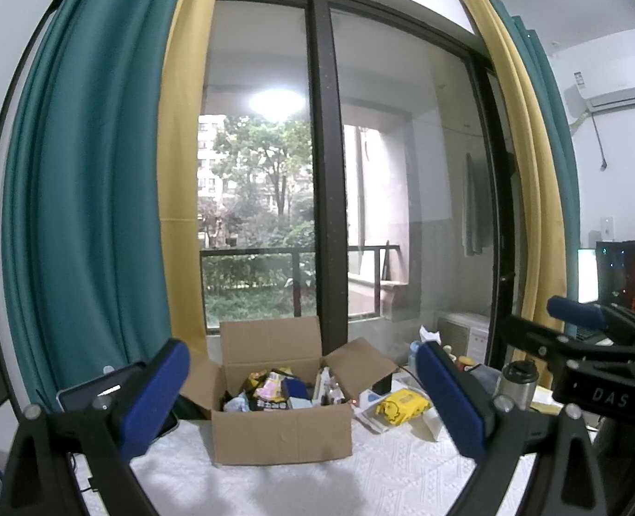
Operator: Let me know the depth of the white-covered table at 302,488. Answer in a sentence.
Robot: From the viewpoint of this photo, the white-covered table at 302,488 is 37.8 centimetres away.
Operator: Tell me how far into the scene the surface at 389,387 sits, measured from the camera. Answer in a sentence.
Robot: The camera sees the surface at 389,387 at a depth of 68.2 centimetres.
Operator: How far does the surface at 241,403 lie from the point of view of this shot? Answer in a sentence.
Robot: The range from the camera to the surface at 241,403 is 47.8 centimetres.
Operator: the yellow packet at 402,405 or the surface at 144,426 nearer to camera
Answer in a sentence.
Robot: When the yellow packet at 402,405 and the surface at 144,426 are compared by distance to the camera, the closer is the surface at 144,426.
Operator: Work out how far the metal cup at 518,380 is from the camera's viewpoint. Answer in a sentence.
Robot: The image puts the metal cup at 518,380 at a depth of 41.8 centimetres.
Operator: Is the open cardboard box at 284,433 or is the surface at 479,243 the farther one from the camera? Answer in a sentence.
Robot: For the open cardboard box at 284,433 versus the surface at 479,243, the deeper object is the surface at 479,243.
Operator: please estimate depth for the surface at 171,315
Answer in a sentence.
Robot: The z-distance from the camera to the surface at 171,315 is 57.0 centimetres.
Operator: Does the camera see the surface at 74,206 from a shorter distance than the surface at 469,203?
Robot: yes
